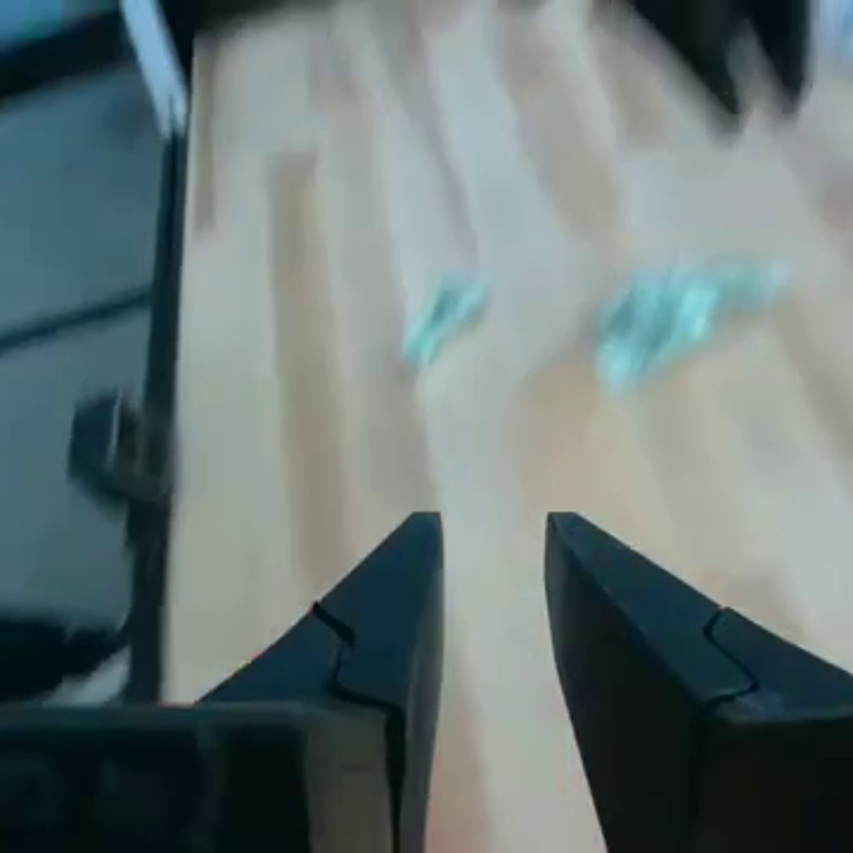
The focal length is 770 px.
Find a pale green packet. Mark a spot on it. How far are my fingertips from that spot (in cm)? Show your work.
Where the fingertips would meet: at (511, 552), depth ≈ 10.9 cm
Pale green packet: at (659, 318), depth ≈ 38.4 cm
Forward = object depth − fingertip depth = 38.4 − 10.9 = 27.5 cm
Right of the fingertips ≈ 10.1 cm
Down from the fingertips ≈ -7.0 cm
Total distance = √(forward² + right² + down²) = √(27.5² + 10.1² + (-7.0)²) = 30.1 cm
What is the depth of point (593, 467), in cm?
36.0
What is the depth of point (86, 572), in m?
1.42
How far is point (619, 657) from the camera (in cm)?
7.8
